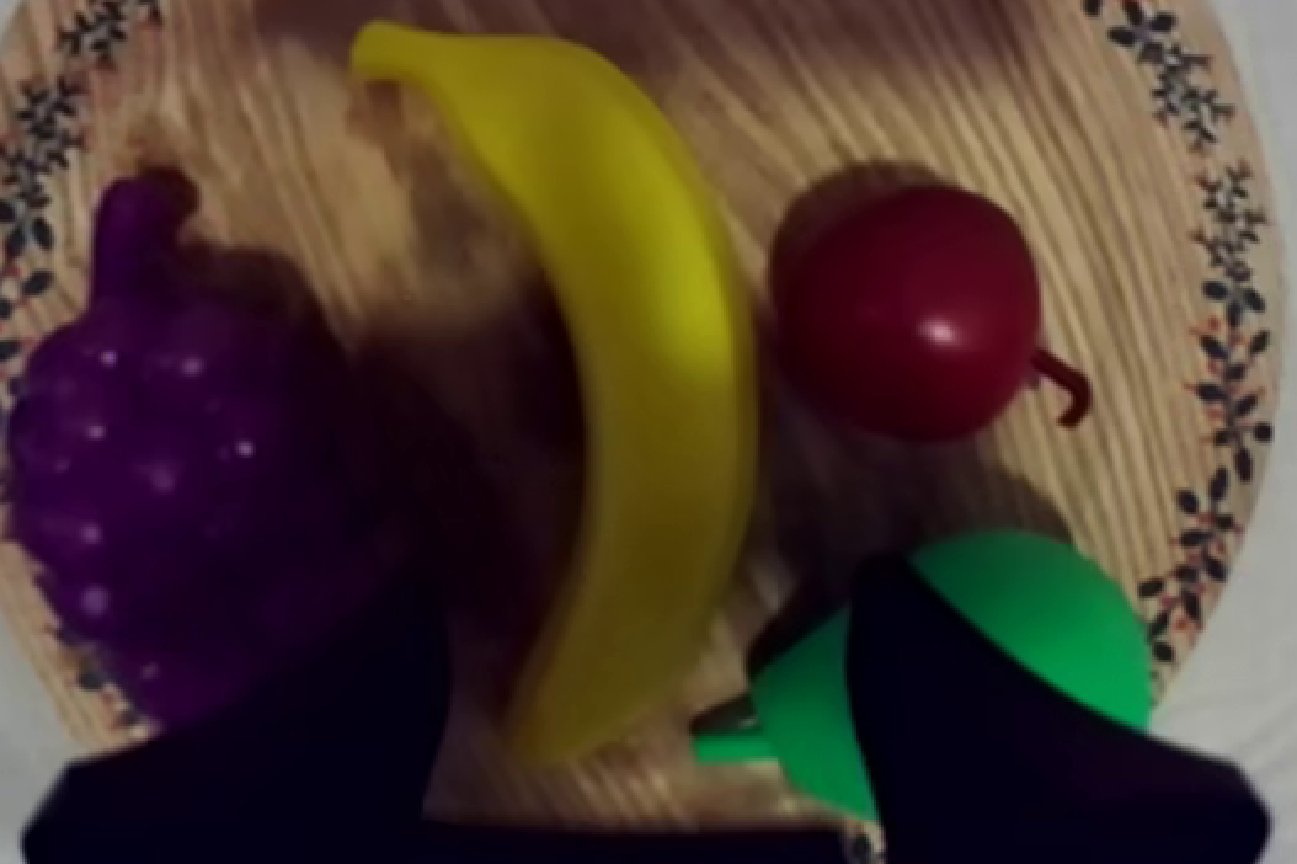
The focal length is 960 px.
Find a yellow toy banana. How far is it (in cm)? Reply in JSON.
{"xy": [559, 124], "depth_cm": 15.1}
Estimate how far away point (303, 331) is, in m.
0.172
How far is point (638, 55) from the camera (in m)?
0.177
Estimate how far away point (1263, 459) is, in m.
0.203
